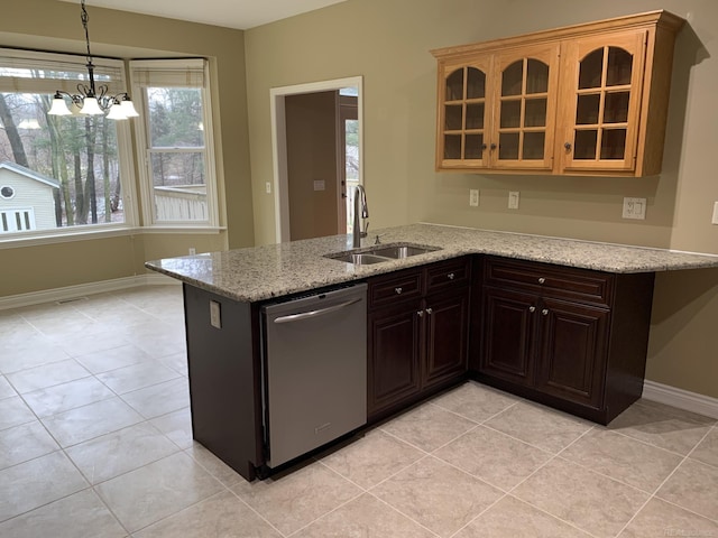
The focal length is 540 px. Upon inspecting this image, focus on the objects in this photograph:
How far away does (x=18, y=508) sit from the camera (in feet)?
7.40

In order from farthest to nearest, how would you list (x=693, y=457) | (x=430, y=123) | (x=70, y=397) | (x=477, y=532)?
(x=430, y=123)
(x=70, y=397)
(x=693, y=457)
(x=477, y=532)

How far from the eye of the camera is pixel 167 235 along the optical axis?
5.95 meters

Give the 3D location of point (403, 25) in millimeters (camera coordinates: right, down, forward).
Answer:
(337, -1856, 4133)

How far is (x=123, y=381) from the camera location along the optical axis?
352 centimetres

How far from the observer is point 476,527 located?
2.13 m

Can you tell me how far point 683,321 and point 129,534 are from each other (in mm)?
2977

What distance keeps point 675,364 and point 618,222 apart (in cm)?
88

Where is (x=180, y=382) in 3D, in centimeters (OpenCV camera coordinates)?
(-116, 74, 351)

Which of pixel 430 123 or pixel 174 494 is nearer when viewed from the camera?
pixel 174 494

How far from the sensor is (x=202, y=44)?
5.36 metres

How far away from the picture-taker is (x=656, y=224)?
3.07 metres

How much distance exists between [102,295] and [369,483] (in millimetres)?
4208

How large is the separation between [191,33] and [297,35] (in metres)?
1.09

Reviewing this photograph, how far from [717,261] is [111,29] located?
495cm

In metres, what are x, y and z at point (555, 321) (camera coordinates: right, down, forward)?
(1.08, 0.28, 2.97)

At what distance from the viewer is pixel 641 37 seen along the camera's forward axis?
271 centimetres

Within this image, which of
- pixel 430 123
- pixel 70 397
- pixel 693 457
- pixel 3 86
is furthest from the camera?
pixel 3 86

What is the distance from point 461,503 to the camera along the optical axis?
2275 mm

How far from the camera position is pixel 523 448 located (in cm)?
270

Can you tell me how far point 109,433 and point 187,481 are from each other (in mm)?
699

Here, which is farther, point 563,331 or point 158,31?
point 158,31

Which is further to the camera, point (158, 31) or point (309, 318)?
point (158, 31)
